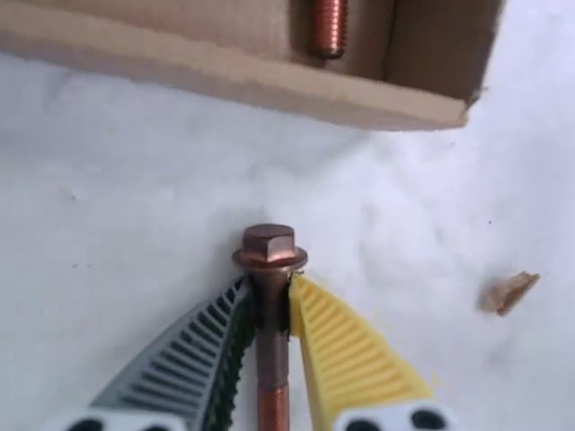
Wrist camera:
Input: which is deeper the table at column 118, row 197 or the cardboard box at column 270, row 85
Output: The table.
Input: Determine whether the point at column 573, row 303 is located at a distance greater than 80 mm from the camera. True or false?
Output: True.
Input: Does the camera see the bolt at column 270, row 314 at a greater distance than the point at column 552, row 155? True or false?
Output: False.
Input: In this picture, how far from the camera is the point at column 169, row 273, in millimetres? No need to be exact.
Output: 147 mm.
